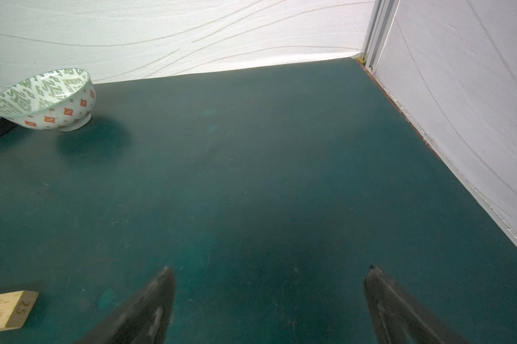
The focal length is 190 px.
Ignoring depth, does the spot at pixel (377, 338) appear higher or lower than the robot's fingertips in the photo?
lower
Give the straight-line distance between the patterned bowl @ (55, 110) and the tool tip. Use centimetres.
38.1 centimeters
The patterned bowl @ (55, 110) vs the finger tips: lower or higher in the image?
higher
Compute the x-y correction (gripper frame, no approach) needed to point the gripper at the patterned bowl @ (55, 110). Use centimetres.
left: 30.7 centimeters and up: 3.4 centimeters
